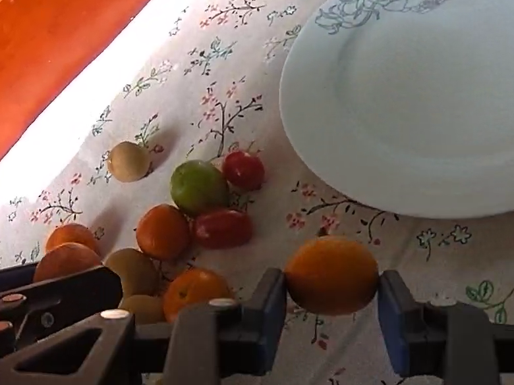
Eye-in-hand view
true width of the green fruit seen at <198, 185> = 29 millimeters
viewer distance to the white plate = 248 millimeters
